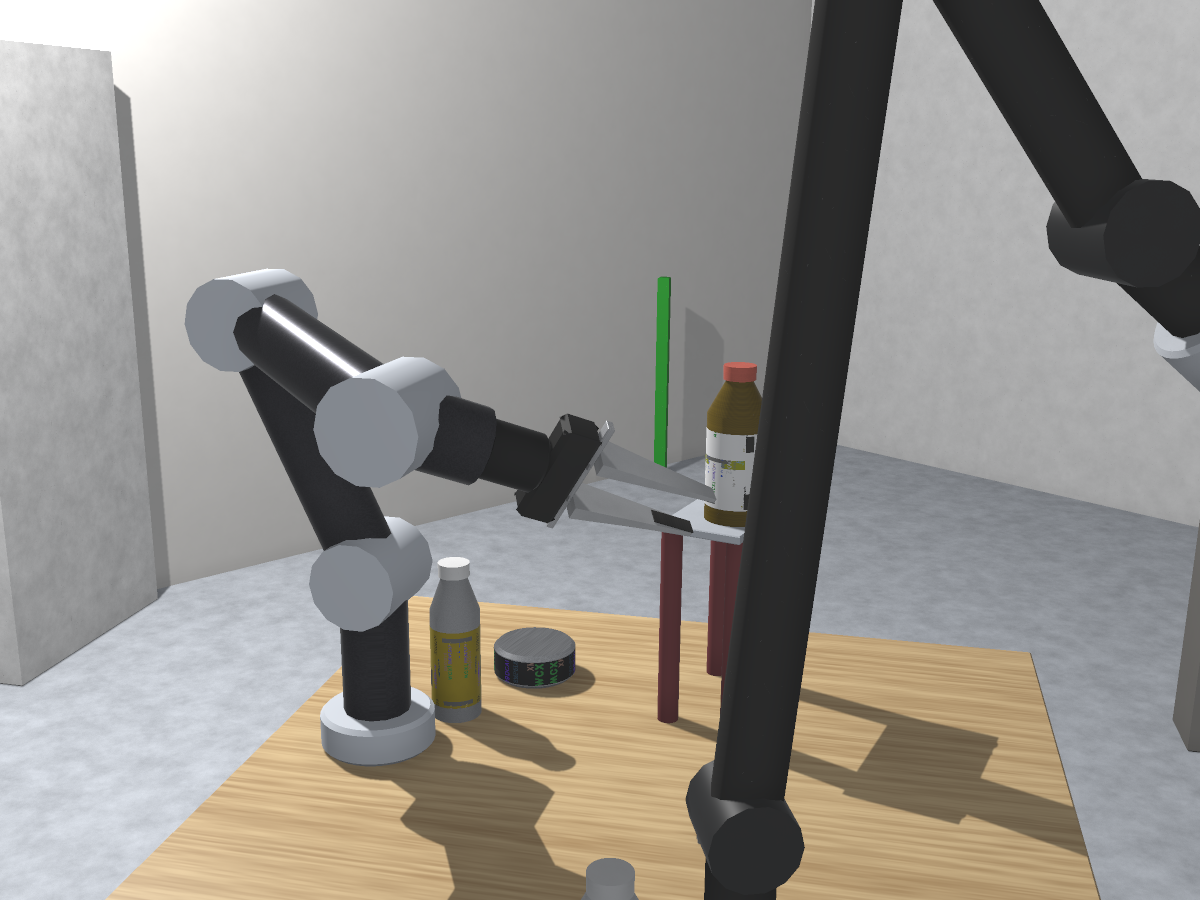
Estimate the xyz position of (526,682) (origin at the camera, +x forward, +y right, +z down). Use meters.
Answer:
(1.255, -0.074, 0.236)

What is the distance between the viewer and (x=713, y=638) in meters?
1.284

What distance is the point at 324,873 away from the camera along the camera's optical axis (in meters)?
0.945

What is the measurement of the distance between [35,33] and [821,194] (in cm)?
270.4

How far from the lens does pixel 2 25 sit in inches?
108.66

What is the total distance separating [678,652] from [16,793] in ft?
5.360

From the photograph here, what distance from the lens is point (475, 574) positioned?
3395mm

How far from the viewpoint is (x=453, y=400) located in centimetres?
90.4

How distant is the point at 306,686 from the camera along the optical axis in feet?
8.877

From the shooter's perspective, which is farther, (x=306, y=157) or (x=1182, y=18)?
(x=1182, y=18)

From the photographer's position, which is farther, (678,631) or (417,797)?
(678,631)

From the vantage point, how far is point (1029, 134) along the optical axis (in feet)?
2.172

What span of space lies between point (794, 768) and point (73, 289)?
7.360 ft

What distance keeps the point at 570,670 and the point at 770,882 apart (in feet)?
1.859

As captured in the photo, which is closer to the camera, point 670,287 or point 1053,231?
point 1053,231

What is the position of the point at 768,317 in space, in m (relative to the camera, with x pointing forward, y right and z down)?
(4.769, 0.649, -0.510)

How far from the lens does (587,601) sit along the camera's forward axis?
3208mm
